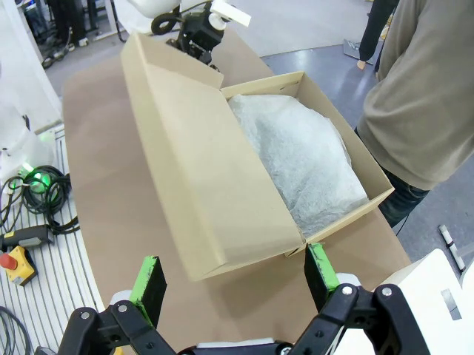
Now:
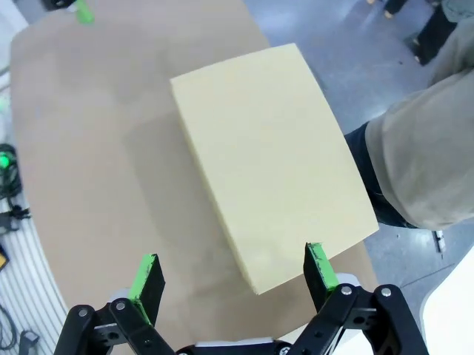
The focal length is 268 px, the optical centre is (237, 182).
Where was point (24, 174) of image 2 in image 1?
[75, 178]
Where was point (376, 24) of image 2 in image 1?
[368, 87]
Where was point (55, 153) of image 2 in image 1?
[109, 161]
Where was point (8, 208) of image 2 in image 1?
[46, 222]
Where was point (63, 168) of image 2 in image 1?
[116, 172]
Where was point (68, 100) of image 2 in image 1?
[122, 123]
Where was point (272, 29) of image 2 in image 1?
hidden
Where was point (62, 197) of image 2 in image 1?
[113, 195]
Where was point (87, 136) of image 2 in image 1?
[140, 148]
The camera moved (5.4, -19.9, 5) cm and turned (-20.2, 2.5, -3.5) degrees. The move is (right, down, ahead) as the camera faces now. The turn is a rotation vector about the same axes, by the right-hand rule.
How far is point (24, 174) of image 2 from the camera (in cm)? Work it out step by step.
Match in image 1: (75, 178)
Lens distortion: too large to triangulate
Depth ≈ 43.0 cm
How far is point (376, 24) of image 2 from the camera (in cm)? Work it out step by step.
Match in image 1: (368, 87)
Lens distortion: too large to triangulate
Depth ≈ 172.1 cm
